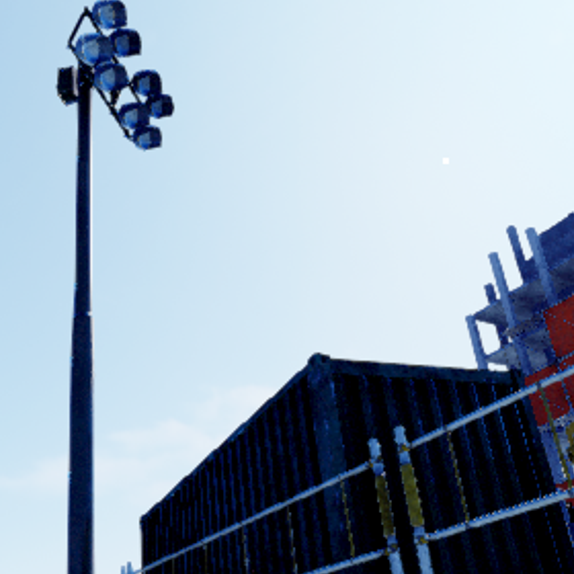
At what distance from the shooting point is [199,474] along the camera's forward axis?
7.98 metres

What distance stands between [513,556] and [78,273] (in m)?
8.41

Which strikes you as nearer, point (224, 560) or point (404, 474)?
point (404, 474)

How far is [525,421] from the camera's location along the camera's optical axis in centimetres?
629

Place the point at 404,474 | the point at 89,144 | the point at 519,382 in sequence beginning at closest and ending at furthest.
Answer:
the point at 404,474 → the point at 519,382 → the point at 89,144

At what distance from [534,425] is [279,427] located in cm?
255

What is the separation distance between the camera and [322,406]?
5378mm

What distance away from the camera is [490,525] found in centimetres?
557

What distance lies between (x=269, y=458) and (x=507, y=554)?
2351 millimetres

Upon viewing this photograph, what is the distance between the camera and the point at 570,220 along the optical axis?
57413 mm

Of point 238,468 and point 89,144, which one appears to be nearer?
point 238,468

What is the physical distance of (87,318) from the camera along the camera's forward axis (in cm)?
1096

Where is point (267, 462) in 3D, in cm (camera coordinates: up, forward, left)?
(-174, 635, 16)

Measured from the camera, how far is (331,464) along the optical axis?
514 cm

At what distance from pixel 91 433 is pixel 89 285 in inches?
101

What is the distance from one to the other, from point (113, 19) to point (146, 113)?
1773 mm

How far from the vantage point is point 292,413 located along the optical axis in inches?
233

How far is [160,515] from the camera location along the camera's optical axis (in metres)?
9.28

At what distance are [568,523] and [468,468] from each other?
2106 millimetres

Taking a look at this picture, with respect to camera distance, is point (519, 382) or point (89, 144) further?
point (89, 144)

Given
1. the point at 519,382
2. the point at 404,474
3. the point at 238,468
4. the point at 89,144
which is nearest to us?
the point at 404,474

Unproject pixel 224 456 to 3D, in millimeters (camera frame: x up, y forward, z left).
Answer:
(-1927, 7343, 661)

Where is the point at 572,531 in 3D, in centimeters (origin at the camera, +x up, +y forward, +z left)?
(-274, 678, -319)
